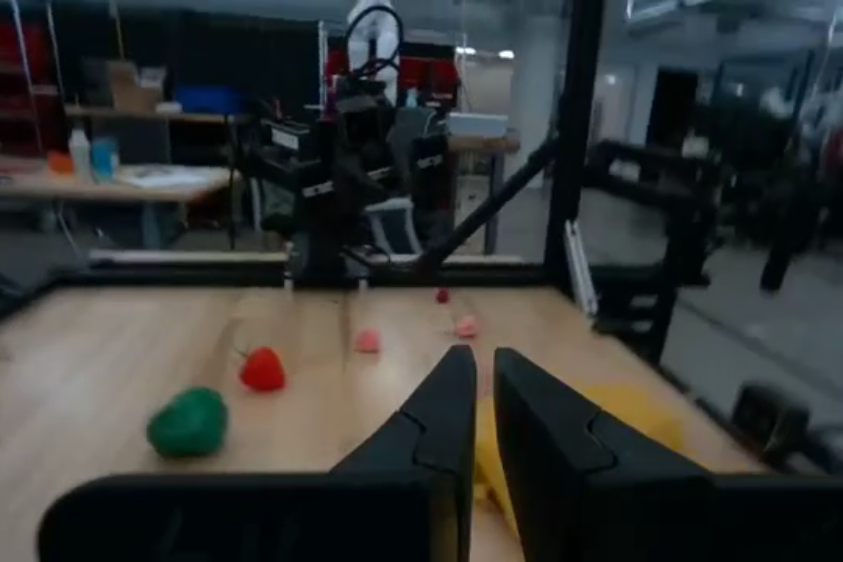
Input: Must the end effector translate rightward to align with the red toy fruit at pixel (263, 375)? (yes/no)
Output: No.
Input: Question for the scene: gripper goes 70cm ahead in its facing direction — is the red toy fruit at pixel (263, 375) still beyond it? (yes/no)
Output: No.
